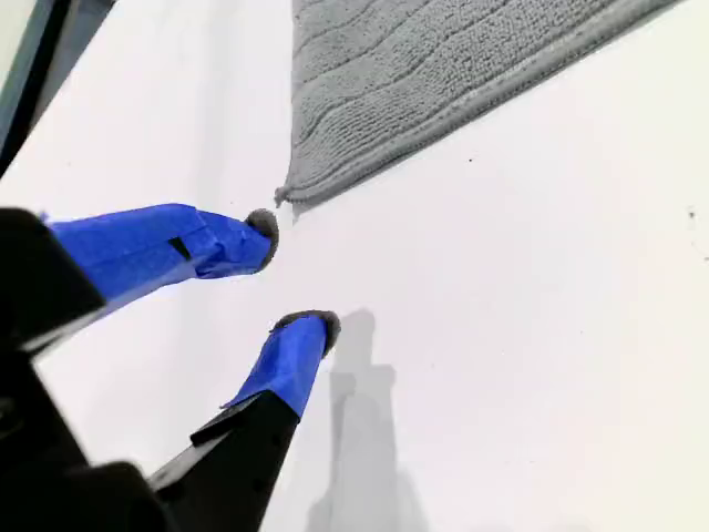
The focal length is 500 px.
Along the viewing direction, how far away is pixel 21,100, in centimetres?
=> roughly 105.8 cm
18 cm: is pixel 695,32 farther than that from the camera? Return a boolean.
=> false
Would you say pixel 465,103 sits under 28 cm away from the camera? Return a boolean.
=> true
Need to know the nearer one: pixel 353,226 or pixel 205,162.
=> pixel 353,226
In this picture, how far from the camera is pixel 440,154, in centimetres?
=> roughly 15.0 cm
